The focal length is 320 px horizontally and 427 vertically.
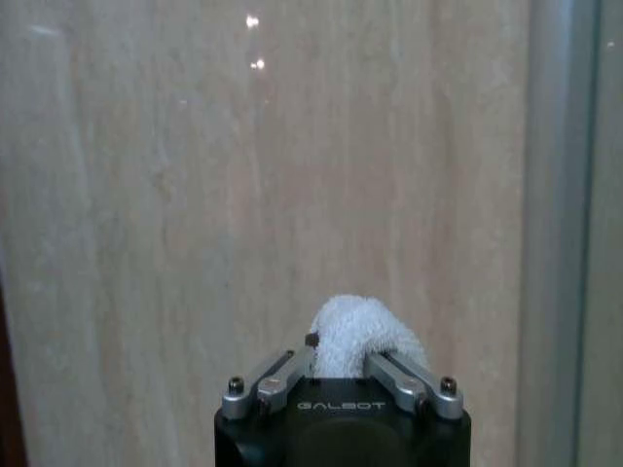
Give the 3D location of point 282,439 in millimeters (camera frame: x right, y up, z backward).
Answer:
(-12, -52, -111)

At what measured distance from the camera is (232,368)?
11.73 inches

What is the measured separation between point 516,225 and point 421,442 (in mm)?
248

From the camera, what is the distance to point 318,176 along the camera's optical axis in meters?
0.29

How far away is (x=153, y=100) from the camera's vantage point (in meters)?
0.28

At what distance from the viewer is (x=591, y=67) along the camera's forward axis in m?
0.24

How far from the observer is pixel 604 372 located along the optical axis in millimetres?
272

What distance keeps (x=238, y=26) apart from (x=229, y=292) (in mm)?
177

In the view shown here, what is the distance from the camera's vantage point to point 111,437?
0.984 feet

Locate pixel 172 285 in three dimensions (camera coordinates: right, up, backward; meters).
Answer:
(-0.131, -0.031, -0.289)

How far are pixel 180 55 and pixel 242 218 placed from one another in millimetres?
118

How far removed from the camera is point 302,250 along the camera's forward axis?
11.45 inches

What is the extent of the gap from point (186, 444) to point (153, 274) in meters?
0.13

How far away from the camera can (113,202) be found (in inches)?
11.06

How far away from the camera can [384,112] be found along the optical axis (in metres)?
0.28

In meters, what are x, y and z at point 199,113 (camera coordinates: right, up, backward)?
(-0.103, 0.084, -0.277)

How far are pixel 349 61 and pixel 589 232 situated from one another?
0.735 feet

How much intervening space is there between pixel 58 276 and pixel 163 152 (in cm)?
12.9
